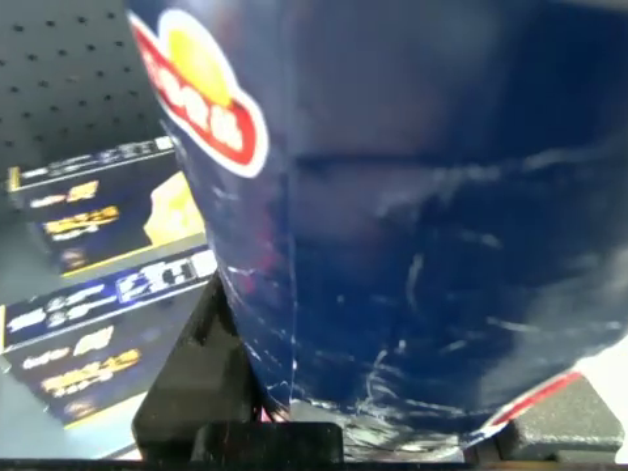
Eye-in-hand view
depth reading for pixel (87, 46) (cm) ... 38.0
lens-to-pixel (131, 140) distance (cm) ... 45.5
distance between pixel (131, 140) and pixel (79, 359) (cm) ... 26.4
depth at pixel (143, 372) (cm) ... 30.5
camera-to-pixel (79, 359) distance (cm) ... 26.6
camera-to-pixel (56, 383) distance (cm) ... 27.2
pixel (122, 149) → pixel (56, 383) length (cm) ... 19.9
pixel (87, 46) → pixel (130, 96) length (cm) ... 5.8
